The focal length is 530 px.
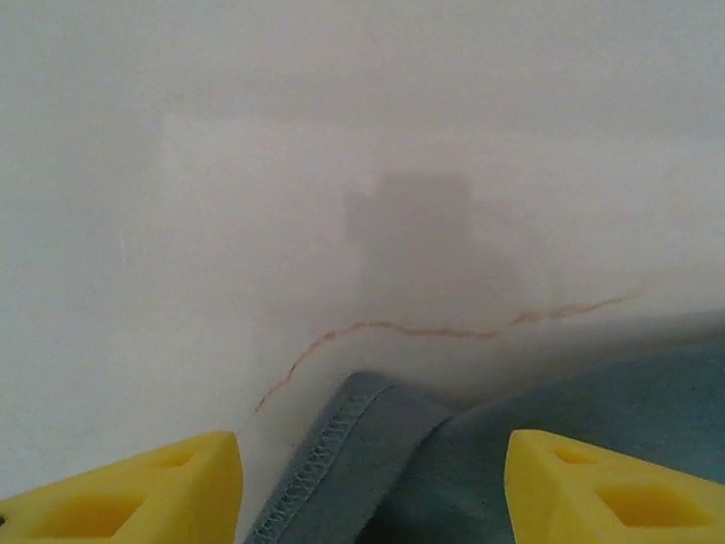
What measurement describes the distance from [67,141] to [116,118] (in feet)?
0.043

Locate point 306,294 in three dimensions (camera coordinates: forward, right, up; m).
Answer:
(0.123, -0.013, -0.005)

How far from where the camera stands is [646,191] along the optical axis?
0.376 feet

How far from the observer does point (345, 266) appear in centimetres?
12.2

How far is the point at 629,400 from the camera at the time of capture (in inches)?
4.52

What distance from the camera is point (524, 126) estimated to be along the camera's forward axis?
0.378ft

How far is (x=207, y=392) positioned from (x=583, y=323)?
89 millimetres

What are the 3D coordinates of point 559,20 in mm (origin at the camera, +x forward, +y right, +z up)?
(112, 43, 54)

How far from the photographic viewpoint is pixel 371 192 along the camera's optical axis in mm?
119

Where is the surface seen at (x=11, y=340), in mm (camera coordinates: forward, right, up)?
(130, -87, -17)

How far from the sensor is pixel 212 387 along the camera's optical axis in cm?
12.7

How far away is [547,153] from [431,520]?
0.086 meters

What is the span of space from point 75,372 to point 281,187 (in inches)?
2.70

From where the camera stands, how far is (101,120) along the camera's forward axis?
12.2 centimetres

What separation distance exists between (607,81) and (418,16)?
0.044m

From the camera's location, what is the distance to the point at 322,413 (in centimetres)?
12.4

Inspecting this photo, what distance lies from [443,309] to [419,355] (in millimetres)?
12

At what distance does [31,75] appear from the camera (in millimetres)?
122
